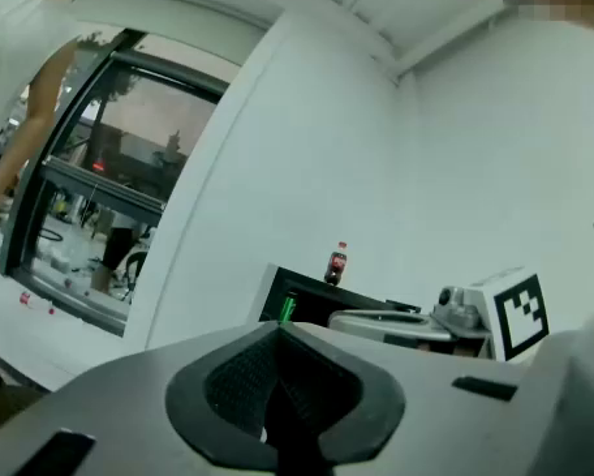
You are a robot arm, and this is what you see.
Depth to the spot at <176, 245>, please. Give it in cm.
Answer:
61.7 cm
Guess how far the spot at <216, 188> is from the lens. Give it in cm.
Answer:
68.3 cm
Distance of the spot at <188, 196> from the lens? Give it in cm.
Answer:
63.3 cm
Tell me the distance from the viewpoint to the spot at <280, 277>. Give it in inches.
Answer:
16.8 in
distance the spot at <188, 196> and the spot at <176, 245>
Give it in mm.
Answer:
186 mm
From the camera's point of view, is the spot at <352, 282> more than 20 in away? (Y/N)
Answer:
Y
